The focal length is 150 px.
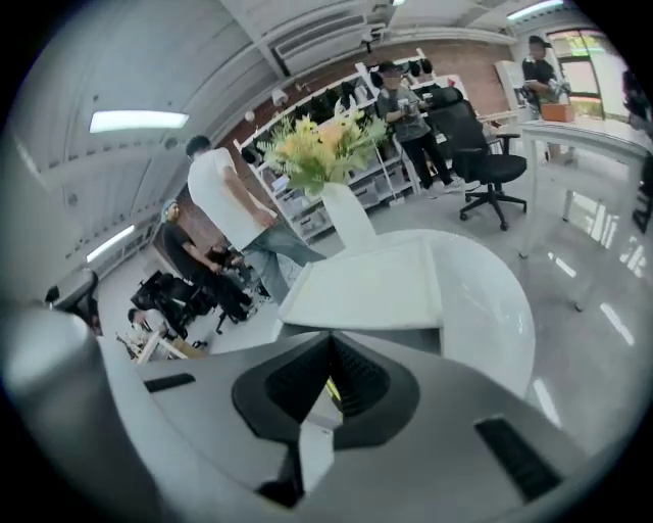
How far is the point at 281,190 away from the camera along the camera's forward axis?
2156 mm

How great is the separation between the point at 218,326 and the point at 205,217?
2538mm

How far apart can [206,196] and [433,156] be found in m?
2.345

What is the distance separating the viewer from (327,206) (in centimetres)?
28.9

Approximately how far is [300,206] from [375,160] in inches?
49.28

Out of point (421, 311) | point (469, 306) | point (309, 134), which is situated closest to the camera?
point (421, 311)

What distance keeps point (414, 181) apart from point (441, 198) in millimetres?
546

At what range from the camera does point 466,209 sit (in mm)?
1100

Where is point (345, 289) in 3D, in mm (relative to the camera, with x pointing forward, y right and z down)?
(228, 21, 49)

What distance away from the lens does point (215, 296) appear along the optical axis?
1.514 m

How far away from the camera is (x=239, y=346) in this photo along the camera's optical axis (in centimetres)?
142.9

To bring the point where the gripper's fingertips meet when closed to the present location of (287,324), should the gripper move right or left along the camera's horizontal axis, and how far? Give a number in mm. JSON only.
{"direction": "left", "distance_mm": 69}

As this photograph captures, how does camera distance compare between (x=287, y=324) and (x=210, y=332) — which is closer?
(x=287, y=324)

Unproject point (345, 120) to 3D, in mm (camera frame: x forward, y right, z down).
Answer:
(204, 22, -227)

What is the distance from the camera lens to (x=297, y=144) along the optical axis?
0.695 feet

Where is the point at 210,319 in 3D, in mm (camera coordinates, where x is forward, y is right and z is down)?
(2504, -2451, 1261)

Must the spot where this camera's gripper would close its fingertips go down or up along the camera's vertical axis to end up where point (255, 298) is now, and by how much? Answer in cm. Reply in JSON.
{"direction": "down", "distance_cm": 57.1}

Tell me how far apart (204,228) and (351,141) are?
419.6 centimetres

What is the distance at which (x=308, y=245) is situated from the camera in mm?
2624

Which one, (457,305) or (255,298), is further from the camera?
(255,298)

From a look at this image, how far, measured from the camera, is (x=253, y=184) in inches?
102.00

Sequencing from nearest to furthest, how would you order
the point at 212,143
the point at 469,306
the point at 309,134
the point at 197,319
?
the point at 469,306
the point at 309,134
the point at 212,143
the point at 197,319

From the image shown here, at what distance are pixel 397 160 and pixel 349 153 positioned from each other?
2186 millimetres

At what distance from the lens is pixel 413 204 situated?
6.063 feet

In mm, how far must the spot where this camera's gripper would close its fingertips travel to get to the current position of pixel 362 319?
82

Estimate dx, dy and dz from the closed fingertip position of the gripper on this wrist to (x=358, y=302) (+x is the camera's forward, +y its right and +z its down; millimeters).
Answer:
(89, 42, 8)

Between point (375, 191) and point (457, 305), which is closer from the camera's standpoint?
point (457, 305)
